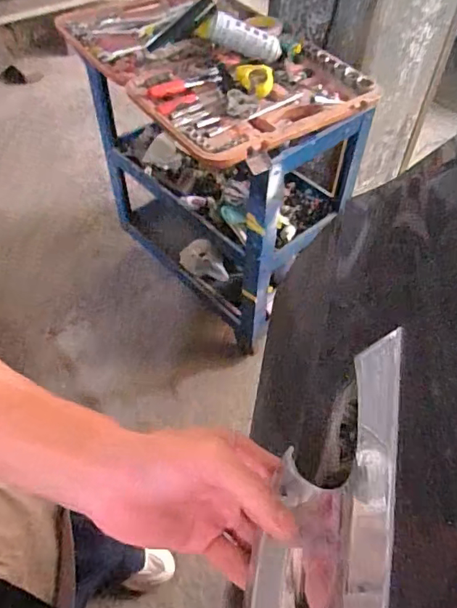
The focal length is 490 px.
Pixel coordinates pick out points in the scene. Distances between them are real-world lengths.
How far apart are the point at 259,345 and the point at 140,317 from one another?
48.4cm

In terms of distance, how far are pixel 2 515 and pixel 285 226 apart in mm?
990

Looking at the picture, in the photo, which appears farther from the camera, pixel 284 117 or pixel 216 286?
pixel 216 286

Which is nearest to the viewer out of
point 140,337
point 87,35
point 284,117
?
point 284,117

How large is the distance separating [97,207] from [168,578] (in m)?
1.43

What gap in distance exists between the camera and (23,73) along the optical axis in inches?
97.81

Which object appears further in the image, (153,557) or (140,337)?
(140,337)

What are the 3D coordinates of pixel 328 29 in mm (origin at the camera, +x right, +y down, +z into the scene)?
(263, -722, 1228)

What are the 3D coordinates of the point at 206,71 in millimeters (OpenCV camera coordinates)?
(-50, -528, 1079)

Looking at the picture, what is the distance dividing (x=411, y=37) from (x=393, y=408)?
123.3 centimetres

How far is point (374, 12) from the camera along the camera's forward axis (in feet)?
3.79

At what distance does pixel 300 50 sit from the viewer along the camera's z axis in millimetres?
1102

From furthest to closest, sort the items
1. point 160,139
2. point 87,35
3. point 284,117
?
point 160,139
point 87,35
point 284,117

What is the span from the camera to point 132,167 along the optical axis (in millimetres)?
1470

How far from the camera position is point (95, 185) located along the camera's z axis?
2139mm

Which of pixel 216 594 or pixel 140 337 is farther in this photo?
pixel 140 337

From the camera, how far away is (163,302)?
1.76m

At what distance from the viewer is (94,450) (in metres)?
0.31

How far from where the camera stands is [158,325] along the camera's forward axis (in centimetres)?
175.8

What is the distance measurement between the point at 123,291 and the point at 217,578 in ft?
3.33

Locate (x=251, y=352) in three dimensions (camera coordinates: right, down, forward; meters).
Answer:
(0.076, 0.155, 1.598)

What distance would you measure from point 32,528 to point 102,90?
4.305ft

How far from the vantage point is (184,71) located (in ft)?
3.57
